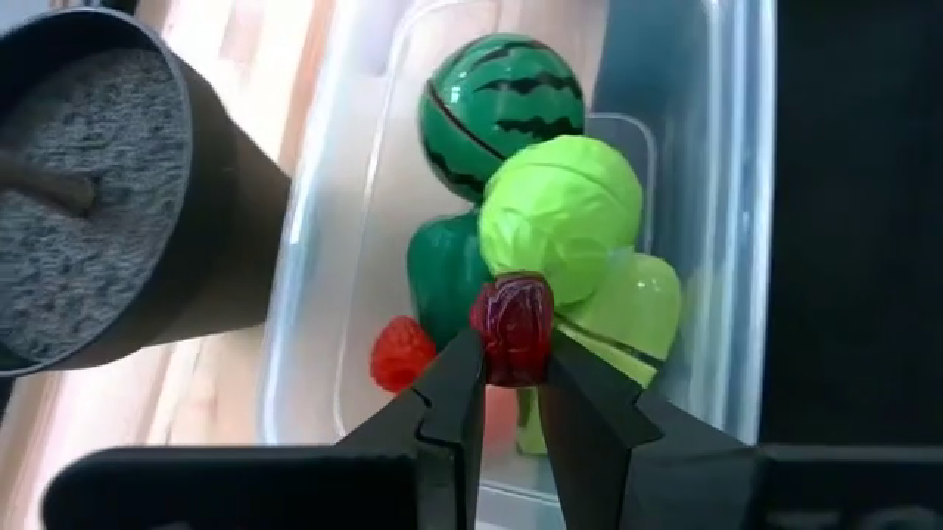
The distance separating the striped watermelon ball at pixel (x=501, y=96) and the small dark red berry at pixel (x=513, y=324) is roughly 9 centimetres.
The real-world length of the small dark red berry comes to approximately 2 centimetres.
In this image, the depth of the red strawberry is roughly 16 centimetres.
